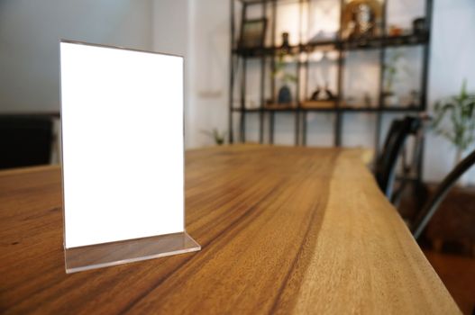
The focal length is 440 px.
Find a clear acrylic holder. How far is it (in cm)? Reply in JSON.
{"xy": [127, 252], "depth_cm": 44.2}
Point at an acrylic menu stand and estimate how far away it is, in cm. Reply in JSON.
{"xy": [122, 156], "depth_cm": 44.8}
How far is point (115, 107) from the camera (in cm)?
44.3
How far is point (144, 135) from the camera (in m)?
0.45
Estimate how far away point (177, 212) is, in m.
0.47
